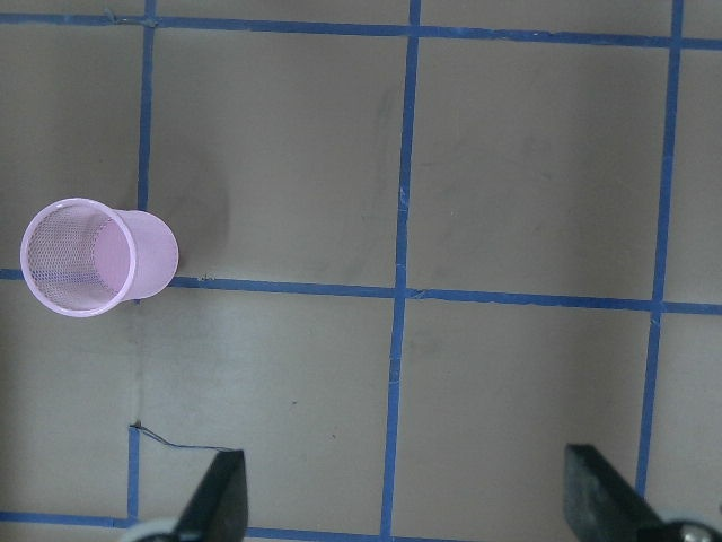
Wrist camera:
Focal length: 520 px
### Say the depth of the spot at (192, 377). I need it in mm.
502 millimetres.

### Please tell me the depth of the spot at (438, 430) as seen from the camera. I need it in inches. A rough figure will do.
20 inches.

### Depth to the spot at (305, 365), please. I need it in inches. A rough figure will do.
20 inches.

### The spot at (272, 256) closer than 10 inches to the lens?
No.

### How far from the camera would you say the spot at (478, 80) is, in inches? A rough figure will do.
19 inches.

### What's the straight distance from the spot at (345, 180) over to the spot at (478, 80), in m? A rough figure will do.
0.15 metres.

